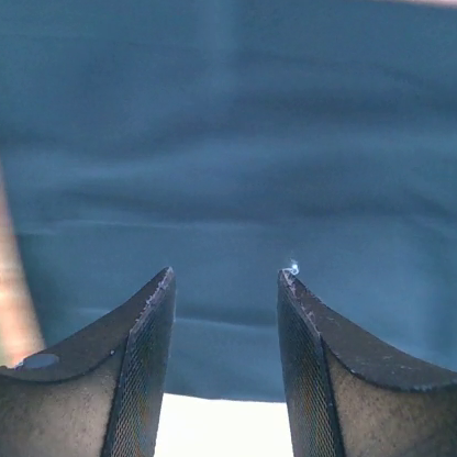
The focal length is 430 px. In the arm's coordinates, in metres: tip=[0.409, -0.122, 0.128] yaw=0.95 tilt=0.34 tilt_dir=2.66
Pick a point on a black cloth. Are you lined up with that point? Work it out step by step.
Black cloth: at (216, 134)
Where the gripper would land: (237, 157)
Offset right in the image ≈ -0.011 m
Offset up in the image ≈ 0.014 m
Image right, in the arm's axes = (cos(yaw), sin(yaw)) = (cos(0.95), sin(0.95)) = (0.582, 0.813)
Image up, in the arm's axes = (-sin(yaw), cos(yaw)) = (-0.813, 0.582)
Move = offset right · image right + offset up · image up = -0.011 · (0.582, 0.813) + 0.014 · (-0.813, 0.582) = (-0.018, -0.001) m
New position = tip + move = (0.409, -0.122) + (-0.018, -0.001) = (0.391, -0.123) m
Distance to move = √((-0.018)² + (-0.001)²) = 0.018 m
Lined up (within 0.02 m)? 0.018 < 0.02, so yes
